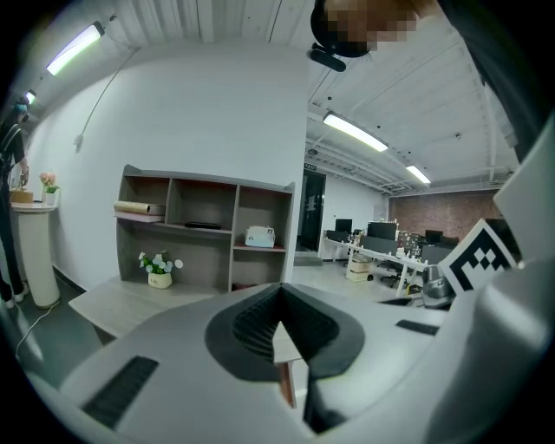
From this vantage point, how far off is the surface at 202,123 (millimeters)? 557 mm
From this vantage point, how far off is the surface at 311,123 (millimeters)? 1901 mm
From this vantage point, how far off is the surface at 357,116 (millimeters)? 1582 mm
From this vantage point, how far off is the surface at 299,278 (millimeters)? 2451 mm
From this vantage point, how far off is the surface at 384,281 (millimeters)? 2278 mm
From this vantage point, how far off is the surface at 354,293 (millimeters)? 1887 mm
